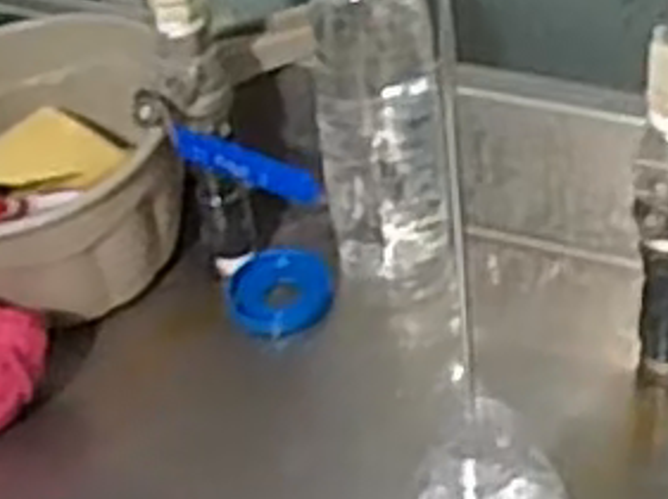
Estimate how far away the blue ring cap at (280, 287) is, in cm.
80.1
